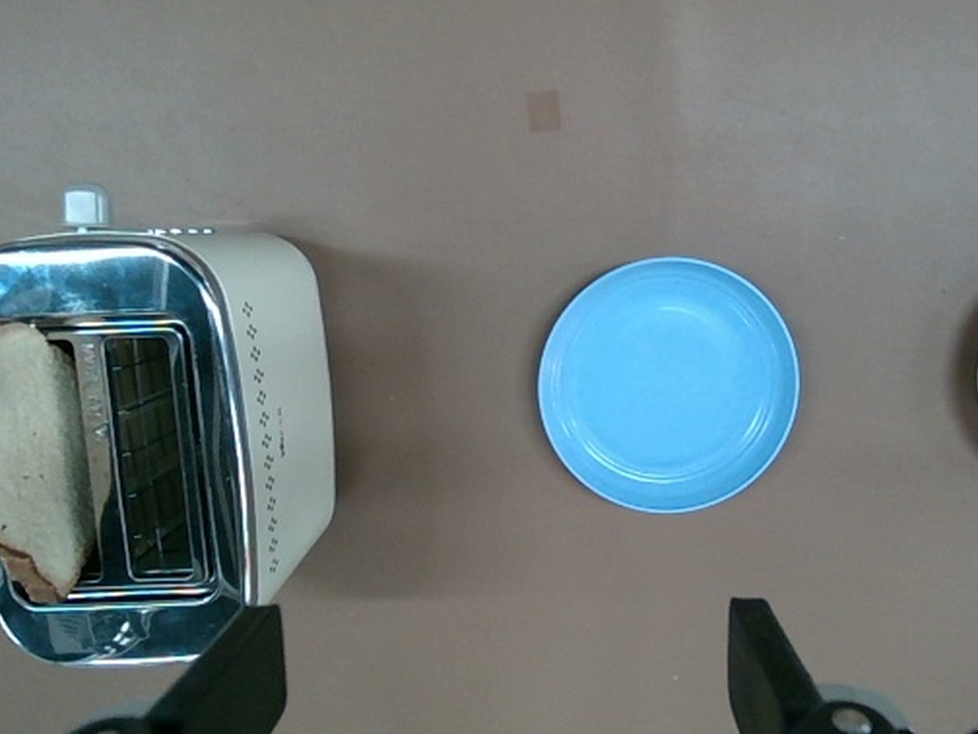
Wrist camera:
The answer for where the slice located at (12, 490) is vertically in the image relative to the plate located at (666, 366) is down.
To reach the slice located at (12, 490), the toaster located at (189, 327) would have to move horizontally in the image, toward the left.
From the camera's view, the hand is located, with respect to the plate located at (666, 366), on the left.
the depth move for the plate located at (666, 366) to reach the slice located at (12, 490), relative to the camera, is closer
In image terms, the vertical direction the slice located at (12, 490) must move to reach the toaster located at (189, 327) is up.
